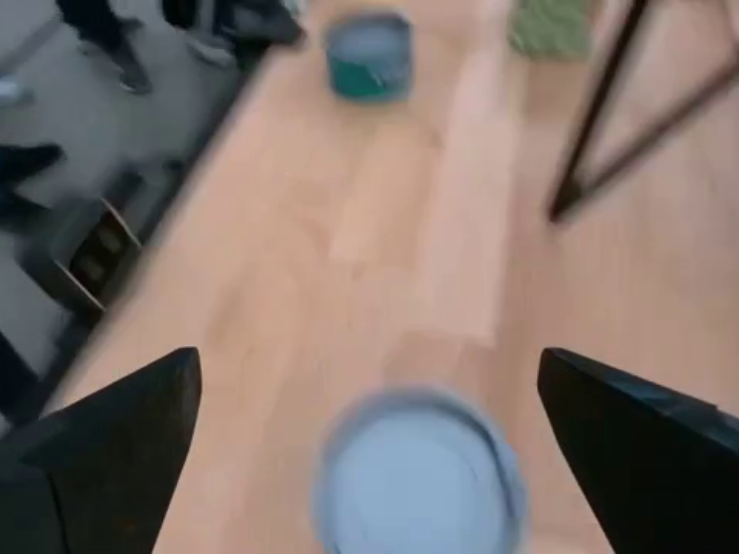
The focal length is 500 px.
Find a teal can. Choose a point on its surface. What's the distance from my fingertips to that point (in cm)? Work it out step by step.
Where the fingertips would meet: pixel (378, 365), depth ≈ 10.9 cm
Teal can: pixel (370, 39), depth ≈ 34.3 cm
Ahead = object depth - fingertip depth = 34.3 - 10.9 = 23.4 cm
Right of the fingertips ≈ 1.7 cm
Down from the fingertips ≈ -18.5 cm
Total distance = √(ahead² + right² + down²) = √(23.4² + 1.7² + (-18.5)²) = 29.9 cm
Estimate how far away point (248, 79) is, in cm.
38.4
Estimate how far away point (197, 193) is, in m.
0.315
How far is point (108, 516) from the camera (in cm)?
7.0
